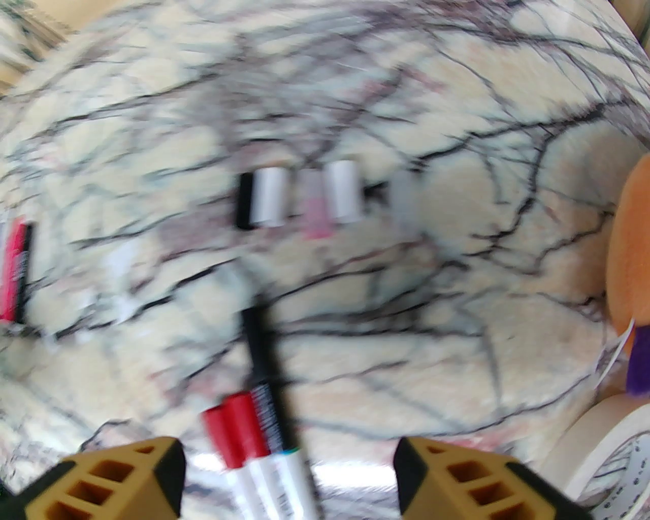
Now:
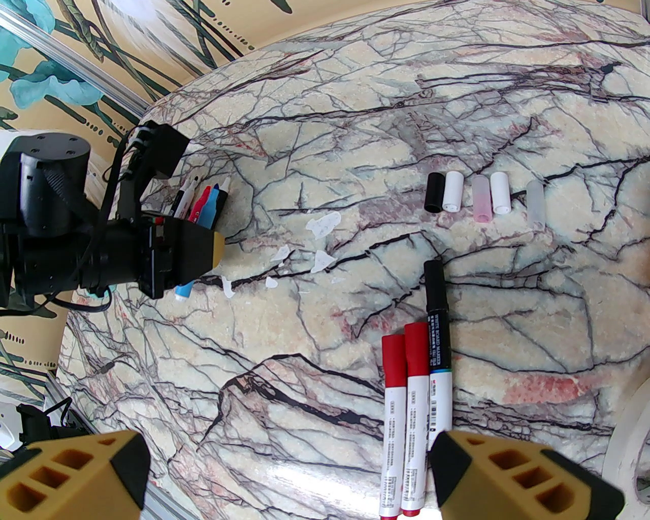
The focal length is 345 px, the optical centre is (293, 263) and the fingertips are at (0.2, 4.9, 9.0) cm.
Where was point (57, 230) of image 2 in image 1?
out of view
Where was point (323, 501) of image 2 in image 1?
out of view
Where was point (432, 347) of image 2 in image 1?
[267, 425]
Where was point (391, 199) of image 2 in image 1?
[194, 215]
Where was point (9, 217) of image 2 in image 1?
out of view
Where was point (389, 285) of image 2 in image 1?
[206, 336]
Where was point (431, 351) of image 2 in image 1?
[267, 430]
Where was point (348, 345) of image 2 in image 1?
[174, 412]
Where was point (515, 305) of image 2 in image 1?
[379, 357]
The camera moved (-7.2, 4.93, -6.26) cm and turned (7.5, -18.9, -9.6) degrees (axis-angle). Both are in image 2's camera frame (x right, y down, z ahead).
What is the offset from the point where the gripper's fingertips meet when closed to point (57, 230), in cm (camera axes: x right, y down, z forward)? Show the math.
Same point in image 1: out of view, so can't triangulate
Depth by eye ≈ 19.0 cm
Right of the camera ≈ -16.1 cm
Down from the camera ≈ -2.2 cm
Offset = (right, down, depth) − fingertips = (-16.1, -2.2, 19.0) − (0.2, 4.9, 9.0) = (-16.3, -7.1, 10.0) cm
Between the fingers? no
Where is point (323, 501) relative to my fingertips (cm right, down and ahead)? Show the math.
Same point in image 1: out of view, so can't triangulate
Depth by eye ≈ 22.2 cm
Right of the camera ≈ 2.5 cm
Down from the camera ≈ 19.1 cm
Offset = (right, down, depth) − fingertips = (2.5, 19.1, 22.2) − (0.2, 4.9, 9.0) = (2.3, 14.2, 13.2) cm
Between the fingers? no
